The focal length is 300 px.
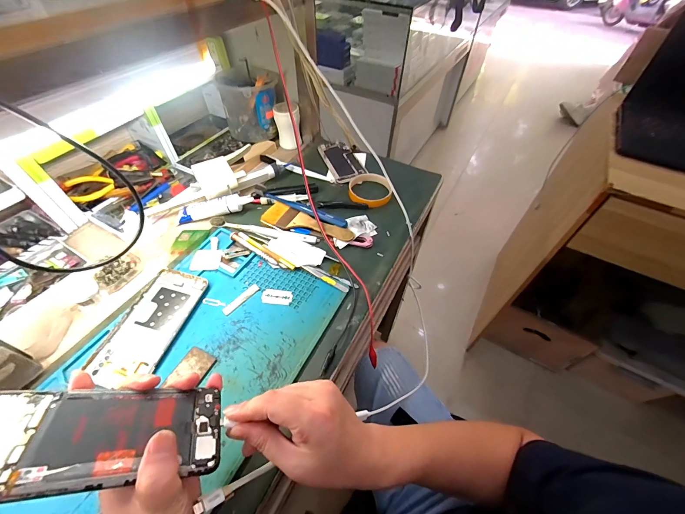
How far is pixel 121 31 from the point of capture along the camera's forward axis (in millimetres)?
302

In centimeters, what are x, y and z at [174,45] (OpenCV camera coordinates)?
(-19.6, -24.7, 34.5)

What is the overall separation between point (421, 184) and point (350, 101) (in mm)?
801

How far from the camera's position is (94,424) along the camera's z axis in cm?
20.9

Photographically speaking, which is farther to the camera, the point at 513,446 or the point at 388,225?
the point at 388,225

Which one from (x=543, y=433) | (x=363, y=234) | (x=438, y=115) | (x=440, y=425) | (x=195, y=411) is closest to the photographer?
(x=195, y=411)

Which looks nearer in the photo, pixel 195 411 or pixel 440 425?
pixel 195 411

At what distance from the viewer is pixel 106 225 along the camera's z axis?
0.50 meters

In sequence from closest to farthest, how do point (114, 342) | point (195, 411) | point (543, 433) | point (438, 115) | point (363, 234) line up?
point (195, 411)
point (114, 342)
point (363, 234)
point (543, 433)
point (438, 115)

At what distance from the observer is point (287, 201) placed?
528mm

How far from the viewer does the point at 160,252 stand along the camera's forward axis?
46.9 cm

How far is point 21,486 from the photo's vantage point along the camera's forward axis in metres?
0.17

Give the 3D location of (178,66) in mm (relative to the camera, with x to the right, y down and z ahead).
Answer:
(-201, -233, 363)

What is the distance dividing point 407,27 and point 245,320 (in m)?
1.05

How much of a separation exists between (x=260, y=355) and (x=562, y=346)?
106.7 centimetres

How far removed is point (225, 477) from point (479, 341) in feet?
3.56

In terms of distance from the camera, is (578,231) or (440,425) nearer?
(440,425)

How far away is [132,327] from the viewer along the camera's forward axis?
1.243 ft

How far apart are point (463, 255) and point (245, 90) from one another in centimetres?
162.1

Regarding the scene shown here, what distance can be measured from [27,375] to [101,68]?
1.130ft

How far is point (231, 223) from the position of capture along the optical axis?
505 millimetres

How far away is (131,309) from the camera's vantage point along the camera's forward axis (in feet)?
1.28

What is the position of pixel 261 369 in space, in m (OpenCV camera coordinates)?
(-0.097, 0.134, 0.353)
